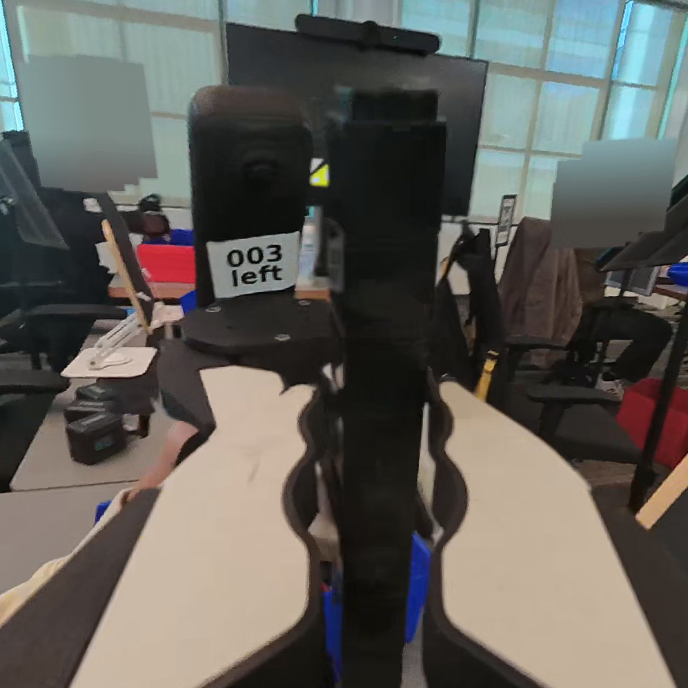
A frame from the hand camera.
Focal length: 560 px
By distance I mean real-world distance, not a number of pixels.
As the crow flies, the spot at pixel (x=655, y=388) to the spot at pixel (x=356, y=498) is 116.4 inches.
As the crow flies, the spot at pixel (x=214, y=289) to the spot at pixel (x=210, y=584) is 7.7 inches.
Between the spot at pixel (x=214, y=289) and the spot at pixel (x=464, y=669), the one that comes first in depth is the spot at pixel (x=464, y=669).
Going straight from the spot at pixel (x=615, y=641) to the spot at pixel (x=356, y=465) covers 2.9 inches.
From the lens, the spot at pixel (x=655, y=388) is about 104.0 inches away.
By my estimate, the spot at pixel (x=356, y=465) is 5.1 inches from the camera.
